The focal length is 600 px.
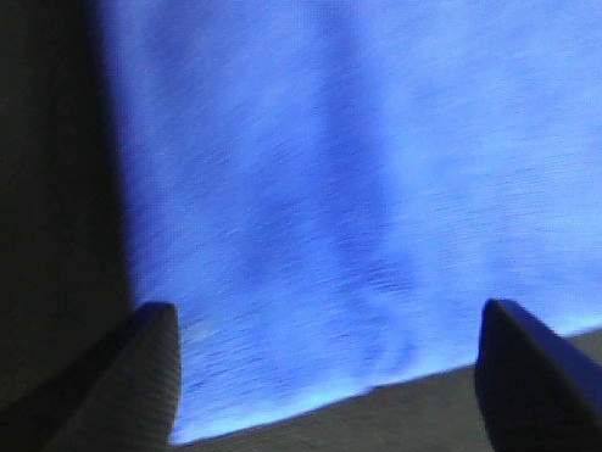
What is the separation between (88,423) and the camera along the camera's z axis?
8.1cm

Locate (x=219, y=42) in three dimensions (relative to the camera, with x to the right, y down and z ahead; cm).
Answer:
(-2.3, -5.3, 17.1)

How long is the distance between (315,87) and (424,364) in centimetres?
10.7

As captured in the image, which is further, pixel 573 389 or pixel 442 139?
pixel 442 139

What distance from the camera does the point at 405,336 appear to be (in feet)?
0.70

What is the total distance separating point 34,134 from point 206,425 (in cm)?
9.8

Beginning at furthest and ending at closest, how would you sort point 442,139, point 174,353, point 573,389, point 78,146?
point 442,139 → point 78,146 → point 174,353 → point 573,389

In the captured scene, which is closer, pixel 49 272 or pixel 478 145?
pixel 49 272

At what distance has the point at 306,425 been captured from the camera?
204 millimetres

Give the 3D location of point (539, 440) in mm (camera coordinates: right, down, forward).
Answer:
(37, 33, 94)

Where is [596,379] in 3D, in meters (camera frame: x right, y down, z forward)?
(0.043, 0.022, 0.087)

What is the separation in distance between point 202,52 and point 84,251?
6.3 centimetres

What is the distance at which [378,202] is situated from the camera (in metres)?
0.20

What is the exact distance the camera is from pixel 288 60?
18.0cm

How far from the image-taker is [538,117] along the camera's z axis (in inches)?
8.73

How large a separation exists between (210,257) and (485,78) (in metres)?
0.12

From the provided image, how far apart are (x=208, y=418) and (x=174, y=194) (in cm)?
6.9

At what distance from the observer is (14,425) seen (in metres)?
0.08

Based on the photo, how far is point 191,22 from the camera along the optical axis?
16.7 cm

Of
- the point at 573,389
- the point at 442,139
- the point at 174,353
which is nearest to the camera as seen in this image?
the point at 573,389

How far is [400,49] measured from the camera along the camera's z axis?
7.65 inches

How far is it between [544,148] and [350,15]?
0.311 ft
